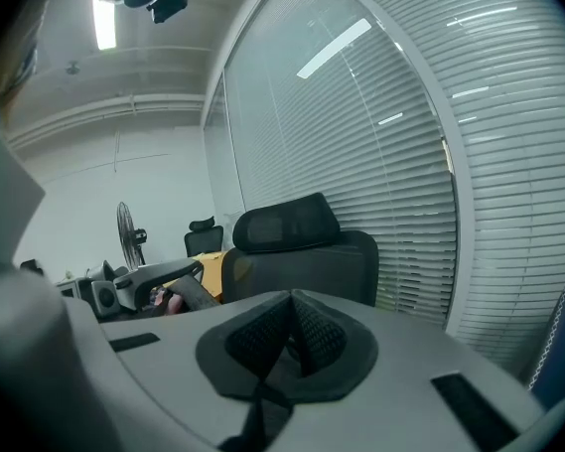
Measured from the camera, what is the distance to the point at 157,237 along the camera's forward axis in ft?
5.324

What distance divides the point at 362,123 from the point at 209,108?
6.007 feet

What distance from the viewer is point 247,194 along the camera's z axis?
97.1 cm

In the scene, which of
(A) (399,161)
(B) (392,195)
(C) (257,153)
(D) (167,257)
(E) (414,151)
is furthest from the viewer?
(D) (167,257)

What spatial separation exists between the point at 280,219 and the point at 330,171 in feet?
0.741

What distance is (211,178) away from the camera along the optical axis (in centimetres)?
174.9

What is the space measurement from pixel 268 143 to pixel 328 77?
15.77 inches

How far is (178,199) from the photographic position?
5.699ft

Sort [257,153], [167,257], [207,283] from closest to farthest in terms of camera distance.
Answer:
[207,283] < [257,153] < [167,257]

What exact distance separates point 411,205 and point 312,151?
36.0 cm

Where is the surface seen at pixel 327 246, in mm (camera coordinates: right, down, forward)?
(130, 62, 426)

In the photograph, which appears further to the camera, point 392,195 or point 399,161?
point 392,195

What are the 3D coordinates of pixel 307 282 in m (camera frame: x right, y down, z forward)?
(0.068, 0.161, 0.409)

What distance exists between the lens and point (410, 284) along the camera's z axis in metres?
0.326

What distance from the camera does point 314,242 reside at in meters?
0.432

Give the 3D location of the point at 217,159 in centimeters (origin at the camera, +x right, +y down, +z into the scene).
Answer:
(-65.3, -65.2, 136.6)

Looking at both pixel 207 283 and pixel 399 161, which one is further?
pixel 207 283

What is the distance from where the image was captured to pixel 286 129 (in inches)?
21.81

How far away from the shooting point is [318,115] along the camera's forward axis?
0.421 m

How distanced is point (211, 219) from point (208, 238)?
9.22 inches

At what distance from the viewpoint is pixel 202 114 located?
5.425 ft

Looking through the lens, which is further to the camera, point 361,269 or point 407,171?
point 361,269

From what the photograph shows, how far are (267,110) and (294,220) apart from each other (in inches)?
22.67
